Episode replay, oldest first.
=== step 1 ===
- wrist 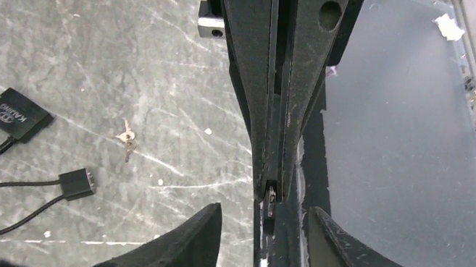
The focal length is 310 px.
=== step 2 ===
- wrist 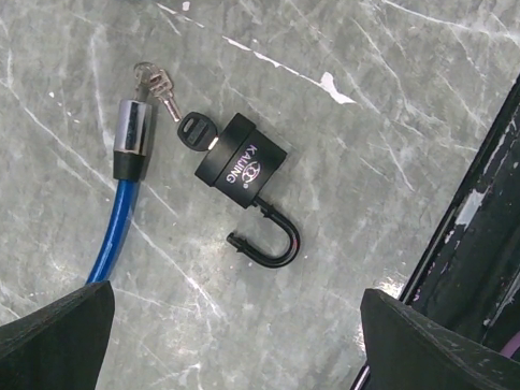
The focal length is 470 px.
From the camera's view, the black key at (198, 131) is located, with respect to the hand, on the left.
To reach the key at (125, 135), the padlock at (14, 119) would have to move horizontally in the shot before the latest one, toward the right.
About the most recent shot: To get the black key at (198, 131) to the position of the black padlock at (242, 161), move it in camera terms 33 mm to the right, 24 mm down and 8 mm back.
